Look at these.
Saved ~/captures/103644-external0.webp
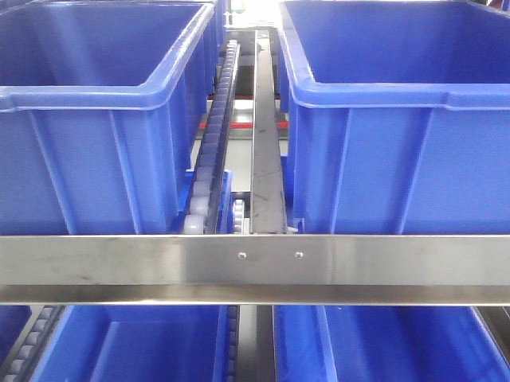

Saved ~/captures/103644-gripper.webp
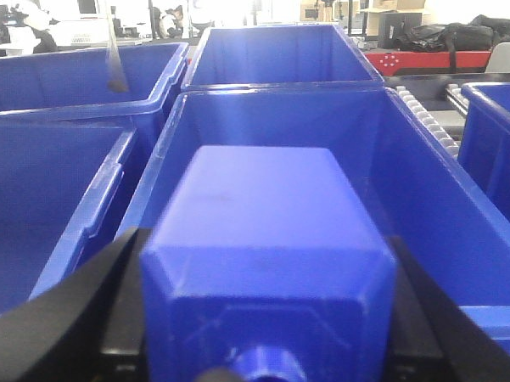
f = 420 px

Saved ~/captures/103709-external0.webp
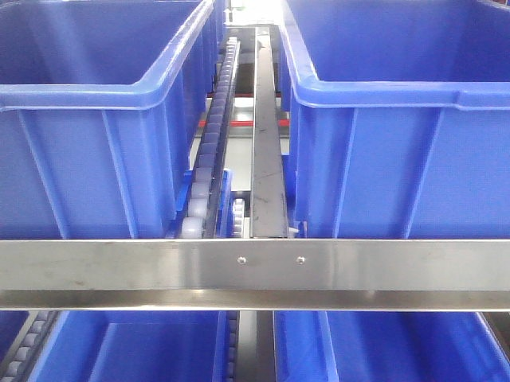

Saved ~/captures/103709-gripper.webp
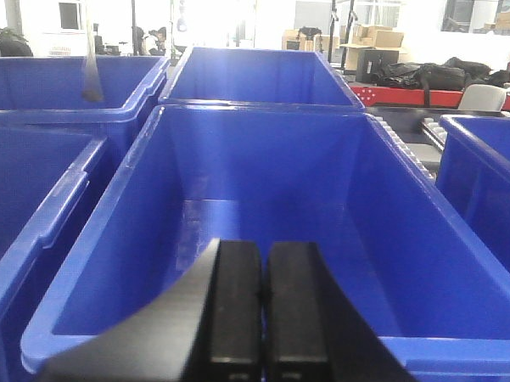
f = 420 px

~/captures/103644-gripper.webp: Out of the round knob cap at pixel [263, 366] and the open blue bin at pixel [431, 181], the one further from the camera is the open blue bin.
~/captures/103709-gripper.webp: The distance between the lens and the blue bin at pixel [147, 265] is 0.509 metres.
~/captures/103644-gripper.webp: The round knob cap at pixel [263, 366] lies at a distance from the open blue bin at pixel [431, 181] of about 0.476 metres.
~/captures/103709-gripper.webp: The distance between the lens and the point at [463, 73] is 2.699 metres.
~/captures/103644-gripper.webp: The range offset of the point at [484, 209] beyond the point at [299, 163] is 0.287 metres.
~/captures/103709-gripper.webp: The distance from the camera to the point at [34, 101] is 0.840 metres.
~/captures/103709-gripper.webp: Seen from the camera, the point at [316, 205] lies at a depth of 0.720 metres.
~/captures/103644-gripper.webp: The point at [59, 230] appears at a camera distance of 0.629 metres.
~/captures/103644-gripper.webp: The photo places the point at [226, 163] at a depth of 0.110 metres.
